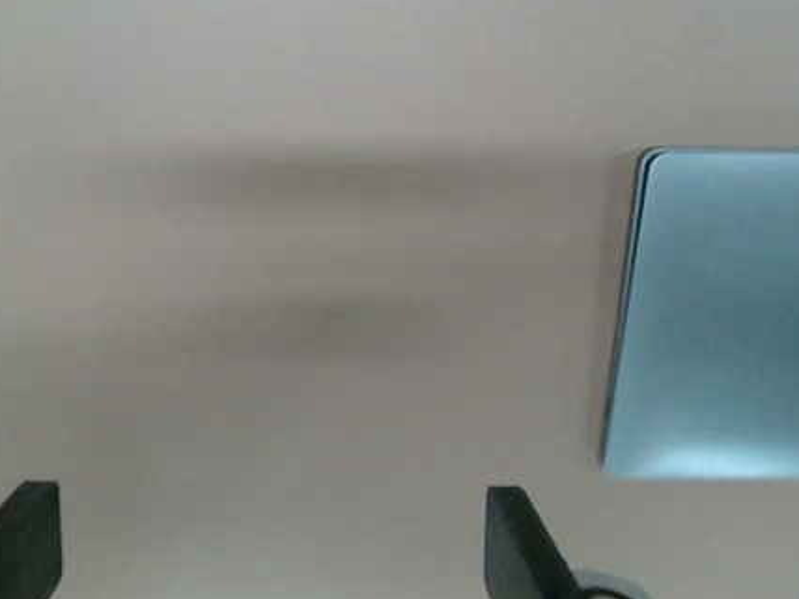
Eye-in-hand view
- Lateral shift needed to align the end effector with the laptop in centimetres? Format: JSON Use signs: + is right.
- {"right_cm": 27.6}
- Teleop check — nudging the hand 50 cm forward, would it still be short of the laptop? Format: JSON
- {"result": false}
